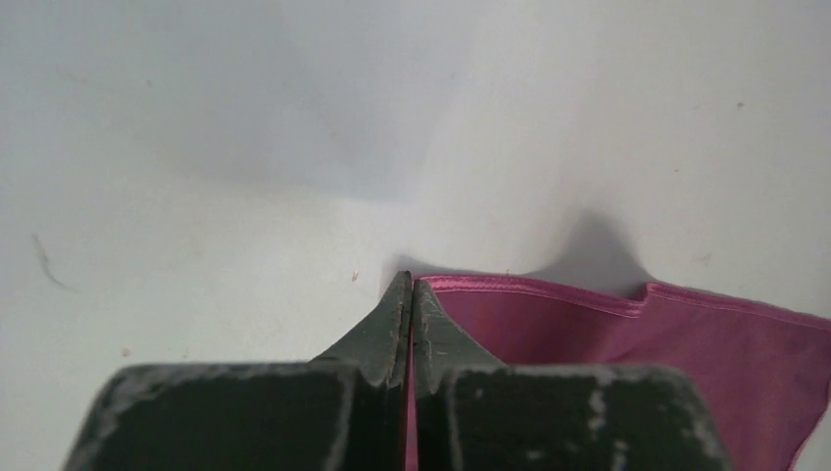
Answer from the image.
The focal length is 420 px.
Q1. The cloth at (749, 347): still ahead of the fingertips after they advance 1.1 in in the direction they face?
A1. yes

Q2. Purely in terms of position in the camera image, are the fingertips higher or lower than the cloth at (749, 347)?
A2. higher

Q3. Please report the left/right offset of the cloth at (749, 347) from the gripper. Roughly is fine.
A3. right: 9 in

